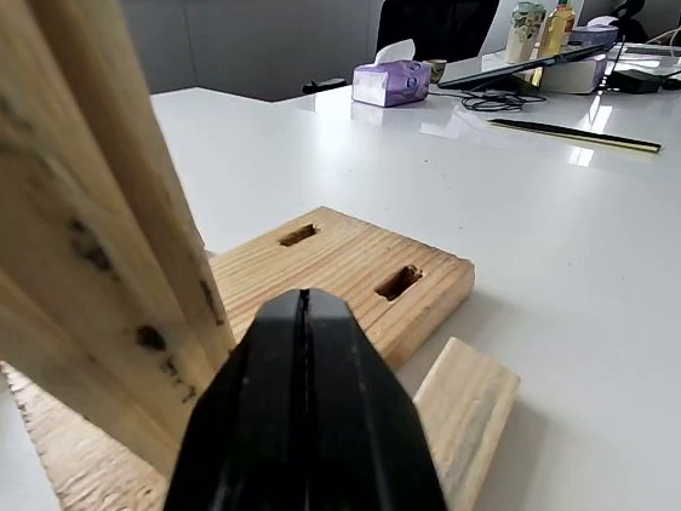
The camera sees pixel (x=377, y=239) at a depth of 253 mm.
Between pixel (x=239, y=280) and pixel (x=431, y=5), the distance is 1828 mm.
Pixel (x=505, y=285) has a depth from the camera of 262 mm.
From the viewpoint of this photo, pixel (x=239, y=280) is 214 mm away.
